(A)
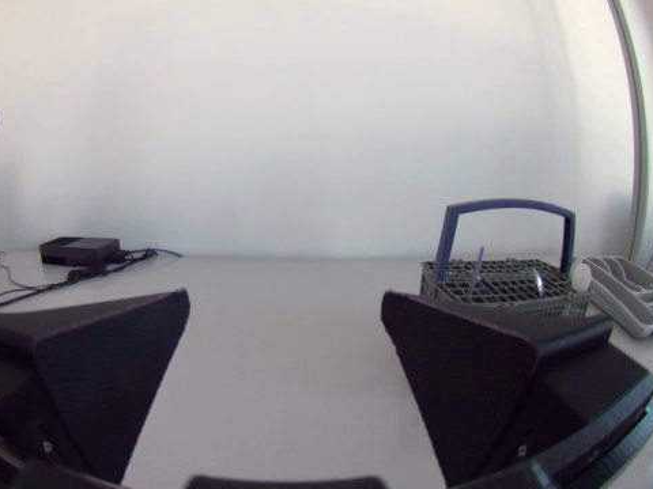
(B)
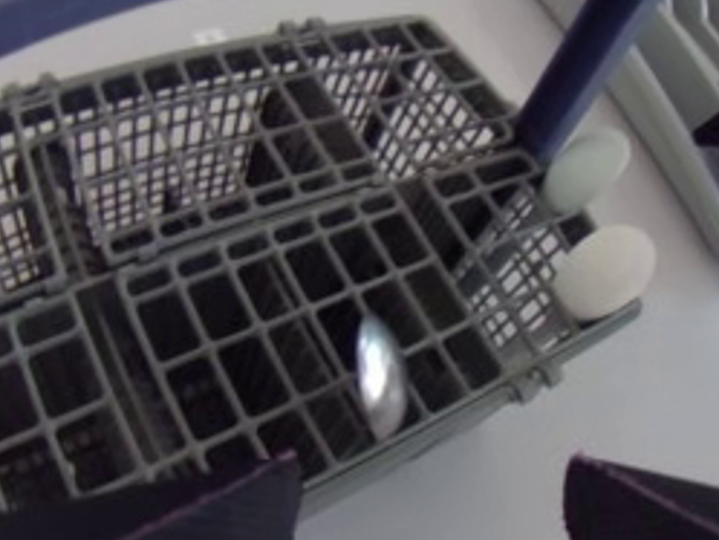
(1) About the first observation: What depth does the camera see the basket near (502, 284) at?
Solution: 33.2 centimetres
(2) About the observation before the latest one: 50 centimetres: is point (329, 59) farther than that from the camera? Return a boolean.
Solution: True
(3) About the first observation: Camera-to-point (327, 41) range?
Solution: 67.7 centimetres
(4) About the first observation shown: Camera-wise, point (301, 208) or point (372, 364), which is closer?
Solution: Point (372, 364)
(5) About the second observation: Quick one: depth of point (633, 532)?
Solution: 7.3 centimetres
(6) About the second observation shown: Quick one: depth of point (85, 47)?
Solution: 39.7 centimetres
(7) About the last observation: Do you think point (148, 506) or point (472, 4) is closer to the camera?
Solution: Point (148, 506)
